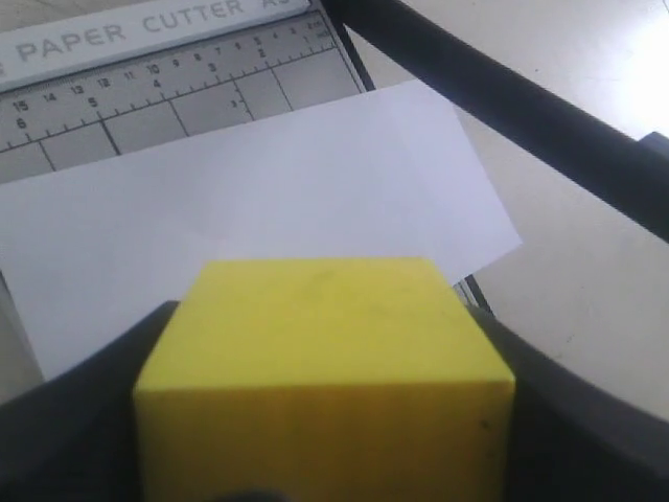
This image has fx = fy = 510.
What's the camera's distance to the spot at x=235, y=166, in centimetres?
21.4 centimeters
What's the range from the camera to the spot at x=370, y=249, in centimetres?
23.5 centimeters
Identify whichever of the cube at x=325, y=357 and the paper at x=262, y=178 lies farther from the camera.
The paper
Which one is closer to the lens, the spot at x=235, y=403 or the spot at x=186, y=120, in this image?
The spot at x=235, y=403
Checking: how far is the spot at x=32, y=410 from my camera right now, in centimetres?
7.0 centimeters
Range to the spot at x=392, y=331, in centimetres?
9.2 centimeters
